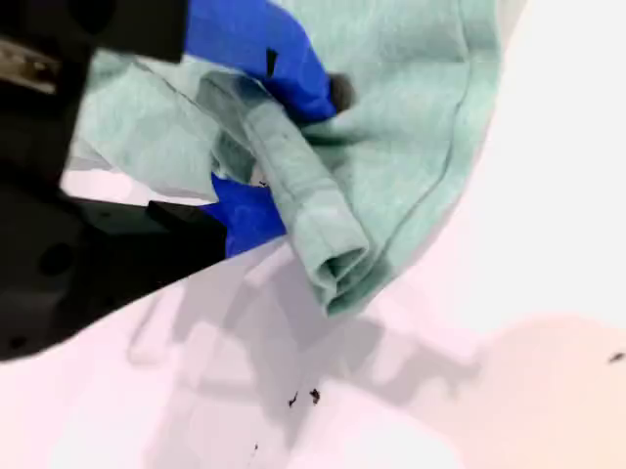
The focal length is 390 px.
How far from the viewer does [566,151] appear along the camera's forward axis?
105 mm

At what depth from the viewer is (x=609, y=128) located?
0.333 ft

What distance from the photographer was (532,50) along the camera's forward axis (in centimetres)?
11.3
